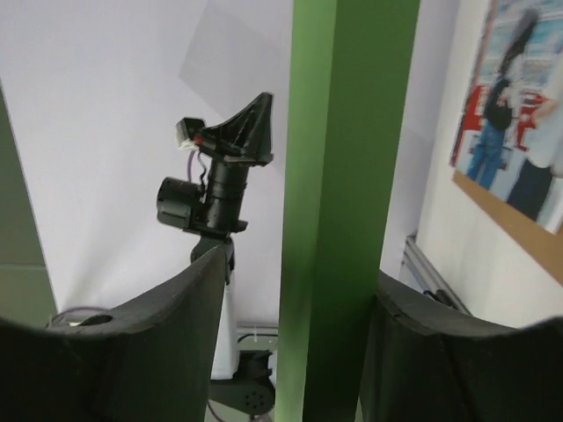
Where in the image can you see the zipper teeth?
I'd need a view that shows the zipper teeth, and this one doesn't.
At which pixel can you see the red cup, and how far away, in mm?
This photo doesn't show any red cup.
